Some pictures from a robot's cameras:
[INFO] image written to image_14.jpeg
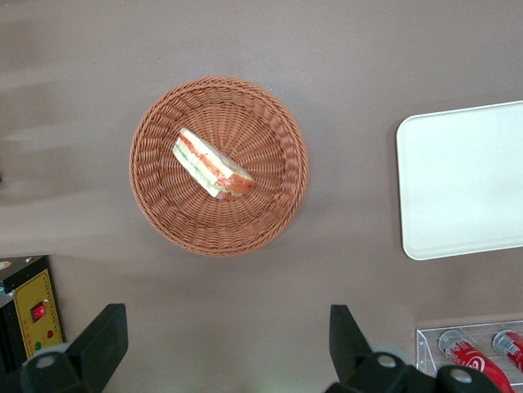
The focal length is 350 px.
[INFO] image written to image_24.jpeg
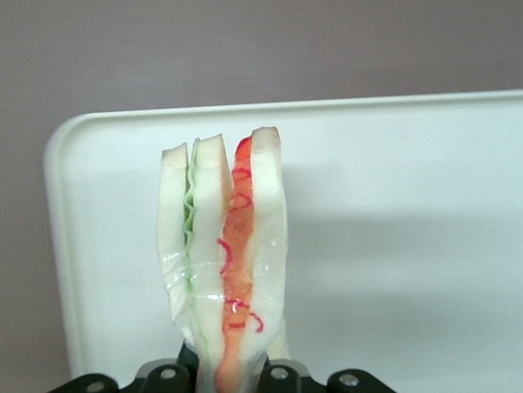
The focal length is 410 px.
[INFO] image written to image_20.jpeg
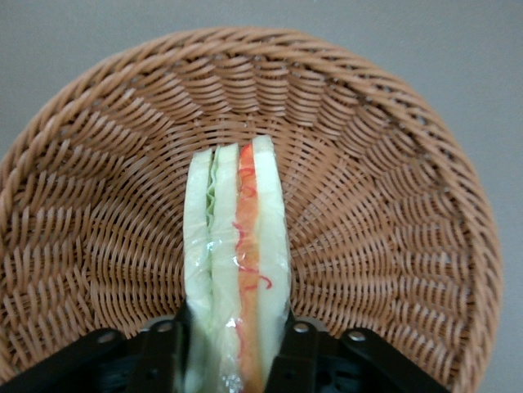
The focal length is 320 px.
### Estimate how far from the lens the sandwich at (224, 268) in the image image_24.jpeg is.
Roughly 0.128 m from the viewpoint.

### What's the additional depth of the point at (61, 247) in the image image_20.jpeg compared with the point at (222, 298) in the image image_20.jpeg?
Something like 0.077 m.

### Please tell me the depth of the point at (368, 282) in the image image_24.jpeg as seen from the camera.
I'd say 0.282 m.

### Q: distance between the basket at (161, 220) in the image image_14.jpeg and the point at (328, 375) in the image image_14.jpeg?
Just about 0.456 m.

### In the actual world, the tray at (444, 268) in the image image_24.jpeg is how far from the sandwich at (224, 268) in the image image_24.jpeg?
About 0.209 m apart.

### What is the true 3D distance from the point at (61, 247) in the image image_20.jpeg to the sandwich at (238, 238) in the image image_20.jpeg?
The distance is about 0.139 m.

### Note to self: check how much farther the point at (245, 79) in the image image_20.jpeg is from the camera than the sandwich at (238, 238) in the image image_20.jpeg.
That's about 0.044 m.

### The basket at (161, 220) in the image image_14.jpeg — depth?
Roughly 0.589 m from the viewpoint.

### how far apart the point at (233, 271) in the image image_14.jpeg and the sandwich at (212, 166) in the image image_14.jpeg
I'd say 0.237 m.

